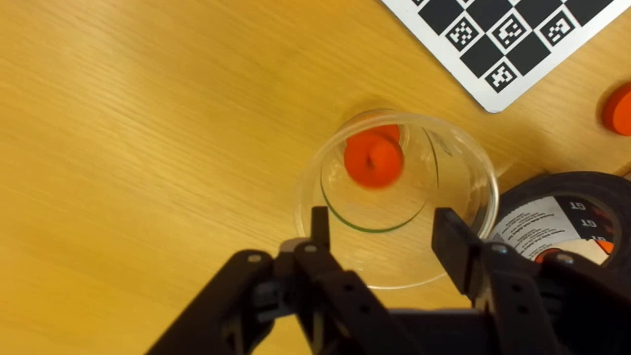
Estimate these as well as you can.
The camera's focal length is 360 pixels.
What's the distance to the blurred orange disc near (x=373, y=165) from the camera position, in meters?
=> roughly 0.242 meters
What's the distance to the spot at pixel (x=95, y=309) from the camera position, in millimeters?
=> roughly 356 millimeters
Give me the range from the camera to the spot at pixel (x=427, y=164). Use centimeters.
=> roughly 27.6 centimeters
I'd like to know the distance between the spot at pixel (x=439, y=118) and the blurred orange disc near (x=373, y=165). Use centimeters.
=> roughly 6.4 centimeters
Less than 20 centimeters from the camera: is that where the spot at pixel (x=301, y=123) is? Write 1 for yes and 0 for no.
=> 0
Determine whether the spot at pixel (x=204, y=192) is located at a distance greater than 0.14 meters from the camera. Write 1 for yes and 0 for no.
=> 1
